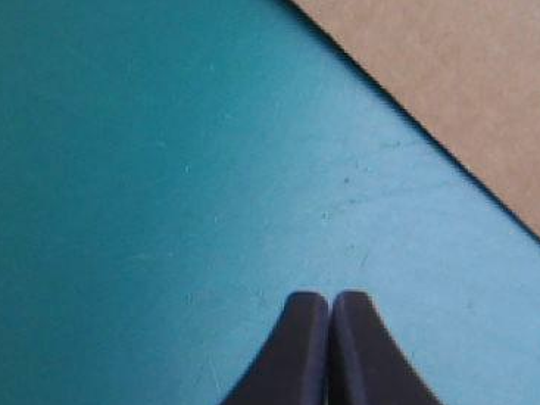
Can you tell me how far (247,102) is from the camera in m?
0.274

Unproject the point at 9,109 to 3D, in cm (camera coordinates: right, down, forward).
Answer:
(-9.9, -3.6, 28.5)

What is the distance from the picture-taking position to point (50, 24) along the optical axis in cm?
29.6

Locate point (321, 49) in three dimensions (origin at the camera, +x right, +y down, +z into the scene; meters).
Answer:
(0.020, -0.059, 0.277)

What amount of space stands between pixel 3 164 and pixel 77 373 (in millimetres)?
84

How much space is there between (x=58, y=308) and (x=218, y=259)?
5.6cm

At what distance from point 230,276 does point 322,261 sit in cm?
3.2

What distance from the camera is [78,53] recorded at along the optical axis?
29.0 cm

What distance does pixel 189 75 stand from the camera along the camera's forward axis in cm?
28.1

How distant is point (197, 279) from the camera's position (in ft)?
0.833

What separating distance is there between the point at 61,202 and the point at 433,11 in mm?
155

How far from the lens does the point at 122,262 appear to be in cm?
25.9

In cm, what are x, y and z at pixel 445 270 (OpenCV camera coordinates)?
(5.9, 2.3, 24.3)

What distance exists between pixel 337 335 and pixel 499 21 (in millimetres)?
197

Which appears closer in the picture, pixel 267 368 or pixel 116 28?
pixel 267 368

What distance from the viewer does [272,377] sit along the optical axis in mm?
92

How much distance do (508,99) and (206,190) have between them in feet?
0.374

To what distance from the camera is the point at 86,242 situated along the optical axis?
0.263m

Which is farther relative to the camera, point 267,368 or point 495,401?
point 495,401

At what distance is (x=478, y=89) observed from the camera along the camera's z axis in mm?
259
